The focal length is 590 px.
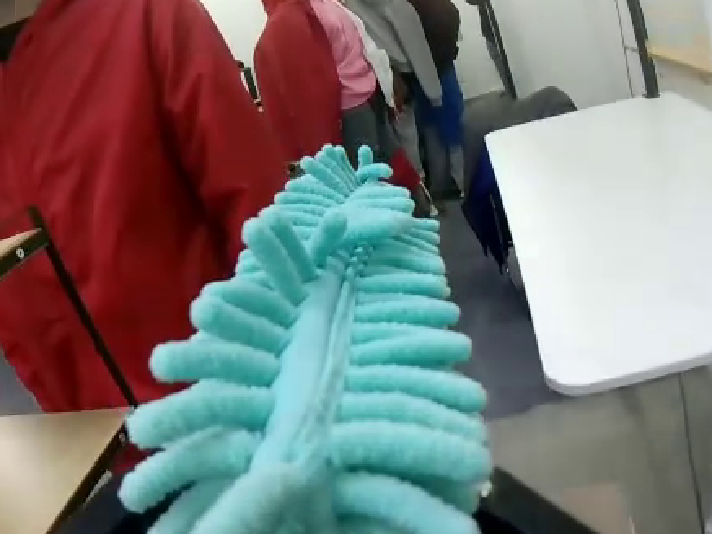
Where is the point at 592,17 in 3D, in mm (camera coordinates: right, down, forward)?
(1528, -1558, 3280)

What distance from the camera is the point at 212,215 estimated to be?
656 mm

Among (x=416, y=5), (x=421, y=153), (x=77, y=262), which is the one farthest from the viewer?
(x=421, y=153)

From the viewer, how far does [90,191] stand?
0.58 meters

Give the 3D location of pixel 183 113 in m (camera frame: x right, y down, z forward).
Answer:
(-0.182, -0.163, 0.587)

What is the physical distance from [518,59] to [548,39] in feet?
0.77

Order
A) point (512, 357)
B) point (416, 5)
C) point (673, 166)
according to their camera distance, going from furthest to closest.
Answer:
point (416, 5) > point (512, 357) > point (673, 166)

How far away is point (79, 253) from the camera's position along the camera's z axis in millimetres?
606

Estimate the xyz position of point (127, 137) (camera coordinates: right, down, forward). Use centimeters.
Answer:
(-23.6, -13.5, 56.7)

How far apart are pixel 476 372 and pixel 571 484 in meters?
0.64

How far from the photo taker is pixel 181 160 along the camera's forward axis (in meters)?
0.62

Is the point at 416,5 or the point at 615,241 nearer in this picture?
the point at 615,241

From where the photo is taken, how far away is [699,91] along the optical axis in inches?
70.24

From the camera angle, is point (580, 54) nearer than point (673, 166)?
No

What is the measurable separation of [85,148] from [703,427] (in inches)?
64.31

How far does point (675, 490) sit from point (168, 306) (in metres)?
1.32

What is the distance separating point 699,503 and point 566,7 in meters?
3.05

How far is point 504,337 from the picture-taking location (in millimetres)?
2147

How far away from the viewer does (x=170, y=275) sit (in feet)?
2.10

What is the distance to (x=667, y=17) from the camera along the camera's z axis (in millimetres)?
2924

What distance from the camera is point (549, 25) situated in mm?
3331

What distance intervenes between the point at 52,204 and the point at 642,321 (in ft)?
2.27

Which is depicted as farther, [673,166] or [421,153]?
[421,153]
